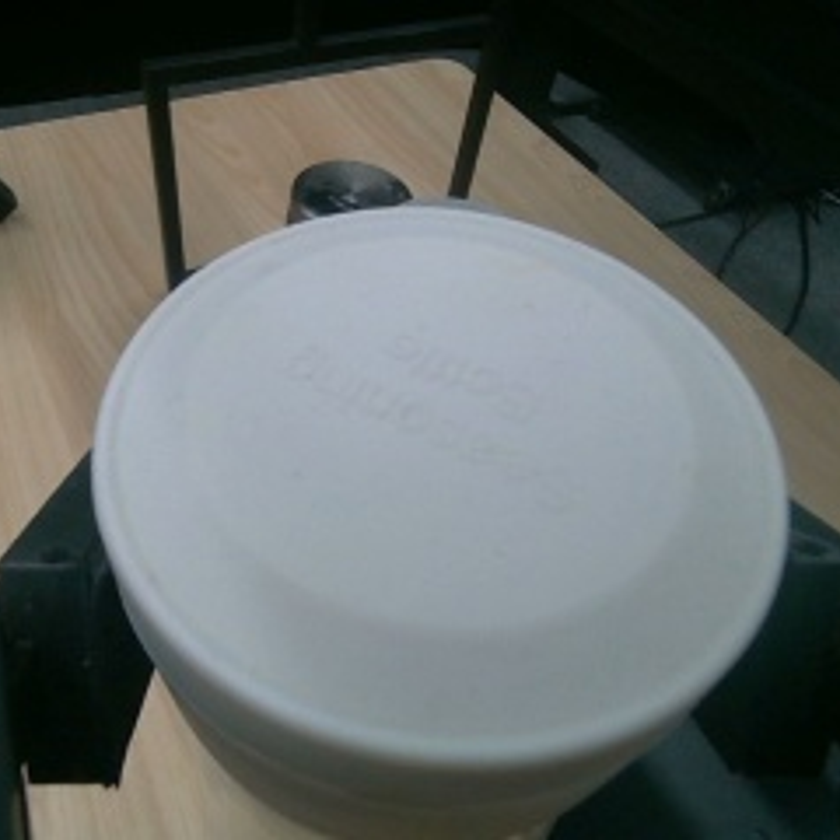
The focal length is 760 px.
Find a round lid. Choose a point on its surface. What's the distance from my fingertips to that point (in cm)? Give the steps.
Where the fingertips would meet: pixel (384, 479), depth ~ 11.2 cm
Round lid: pixel (442, 477), depth ~ 6.5 cm
Ahead = object depth - fingertip depth = 6.5 - 11.2 = -4.7 cm
Right of the fingertips ~ 0.1 cm
Down from the fingertips ~ -0.4 cm
Total distance = sqrt(ahead**2 + right**2 + down**2) = sqrt((-4.7)**2 + 0.1**2 + (-0.4)**2) = 4.7 cm
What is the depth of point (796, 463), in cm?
41.3
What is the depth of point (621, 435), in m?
0.068
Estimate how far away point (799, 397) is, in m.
0.447
